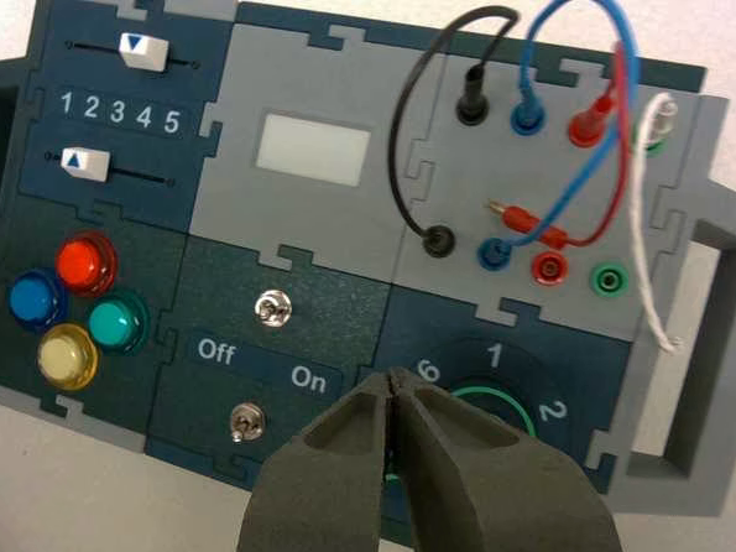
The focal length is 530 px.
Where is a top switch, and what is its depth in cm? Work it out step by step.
Pixel: (144, 50)
Opposite edges: (119, 48), (167, 56)
Size in pixels = √((167 - 119)² + (56 - 48)²) = 49 px
Real size ≈ 2.1 cm
Distance from the camera = focal length · real size / size in pixels = 530 · 2.1 / 49 = 22.7 cm
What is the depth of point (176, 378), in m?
0.250
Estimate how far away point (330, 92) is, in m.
0.233
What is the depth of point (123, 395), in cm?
25.6
